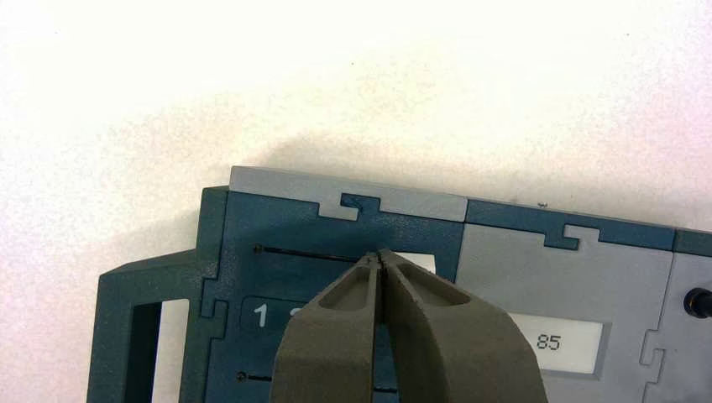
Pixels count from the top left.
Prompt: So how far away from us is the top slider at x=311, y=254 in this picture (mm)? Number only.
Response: 151

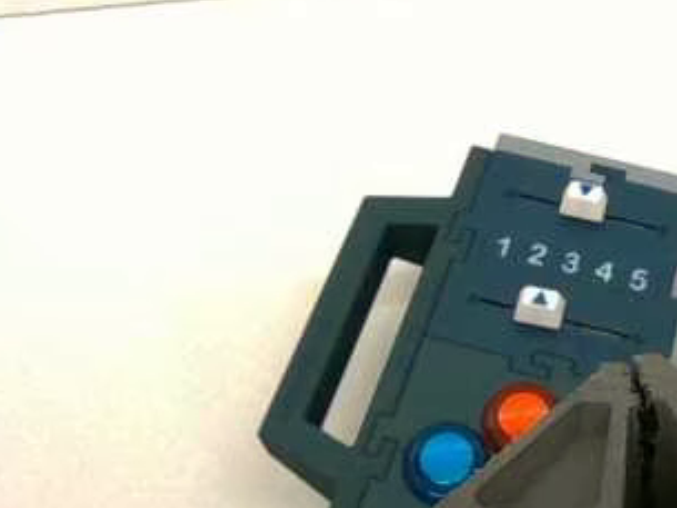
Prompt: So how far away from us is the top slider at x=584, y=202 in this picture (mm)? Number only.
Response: 411

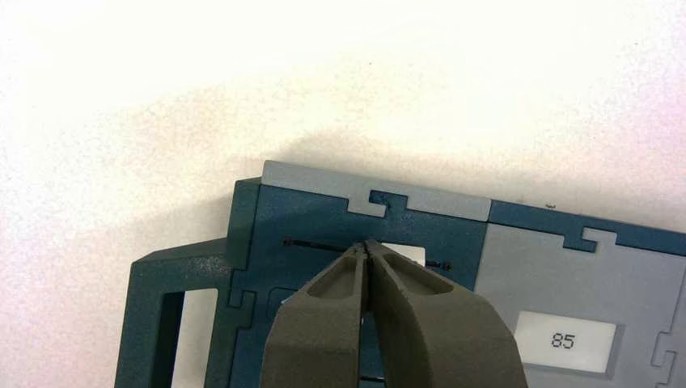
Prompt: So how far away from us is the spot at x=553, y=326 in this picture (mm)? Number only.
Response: 161

